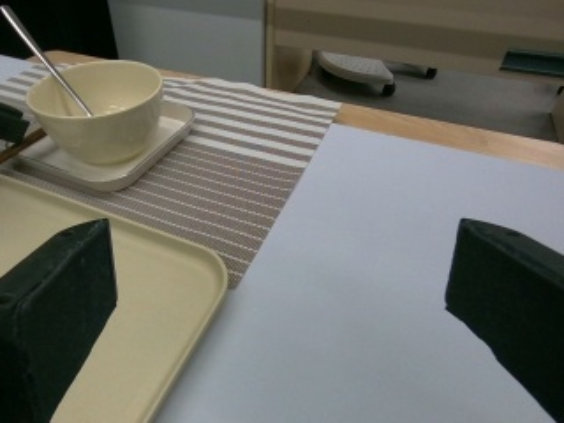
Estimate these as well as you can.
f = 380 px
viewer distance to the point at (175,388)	8.2 in
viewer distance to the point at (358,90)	73.8 in
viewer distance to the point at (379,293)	10.5 in
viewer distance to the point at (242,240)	11.6 in
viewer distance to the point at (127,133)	12.7 in
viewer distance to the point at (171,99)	18.3 in
